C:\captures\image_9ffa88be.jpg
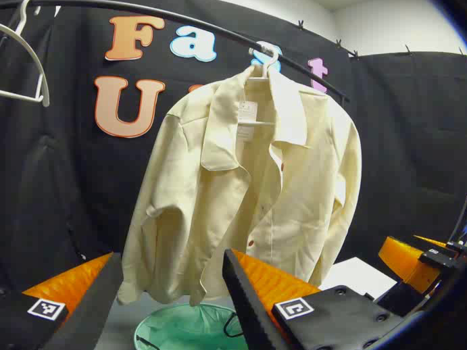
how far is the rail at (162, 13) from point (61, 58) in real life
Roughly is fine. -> 82 centimeters
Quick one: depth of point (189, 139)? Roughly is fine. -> 37 centimeters
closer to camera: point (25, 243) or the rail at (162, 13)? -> The rail at (162, 13)
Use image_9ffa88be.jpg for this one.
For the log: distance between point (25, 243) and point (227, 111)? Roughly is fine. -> 96 centimeters
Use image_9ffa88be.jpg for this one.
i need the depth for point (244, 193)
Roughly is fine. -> 43 centimeters
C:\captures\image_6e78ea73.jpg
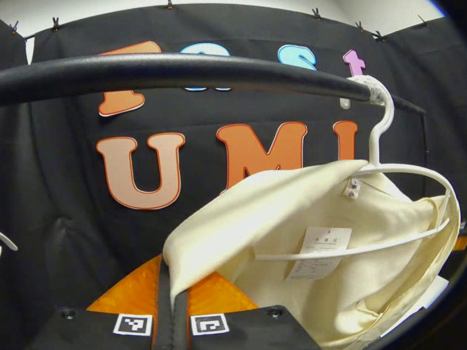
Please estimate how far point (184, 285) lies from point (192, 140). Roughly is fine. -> 65 centimeters
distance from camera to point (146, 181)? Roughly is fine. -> 70 centimeters
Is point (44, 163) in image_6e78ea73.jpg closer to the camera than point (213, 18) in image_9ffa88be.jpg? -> Yes
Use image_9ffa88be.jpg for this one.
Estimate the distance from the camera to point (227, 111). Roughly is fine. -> 37 centimeters
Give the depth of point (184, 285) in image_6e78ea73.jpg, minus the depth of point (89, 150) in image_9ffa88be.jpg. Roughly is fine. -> -74 centimeters
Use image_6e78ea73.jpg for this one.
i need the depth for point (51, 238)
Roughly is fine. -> 55 centimeters
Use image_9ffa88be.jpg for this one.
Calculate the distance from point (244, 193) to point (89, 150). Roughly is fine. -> 82 centimeters
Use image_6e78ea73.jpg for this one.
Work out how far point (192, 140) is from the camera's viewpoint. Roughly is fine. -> 71 centimeters
